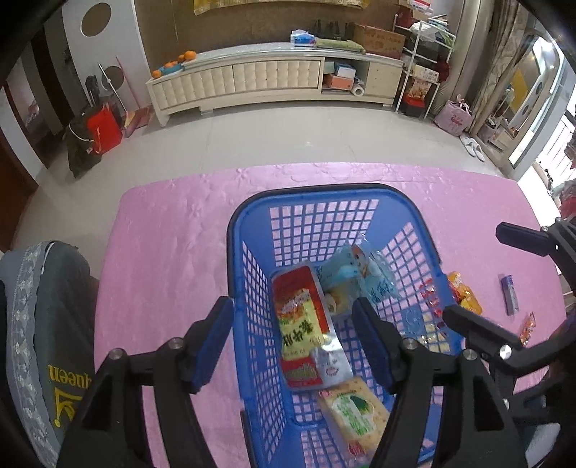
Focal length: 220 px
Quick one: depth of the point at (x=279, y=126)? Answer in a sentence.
The distance between the lens and the point at (x=279, y=126) is 44.9 inches.

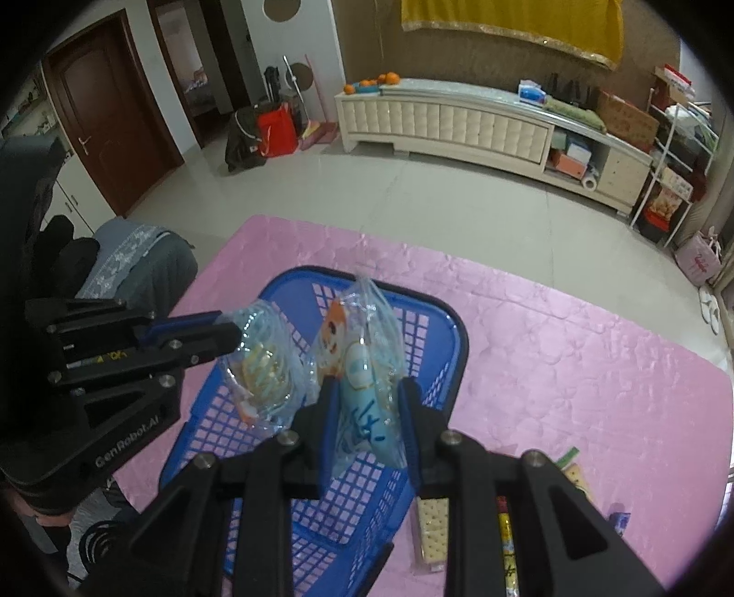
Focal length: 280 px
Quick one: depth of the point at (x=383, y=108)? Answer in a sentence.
The distance between the lens and the point at (x=383, y=108) is 45.5 inches.

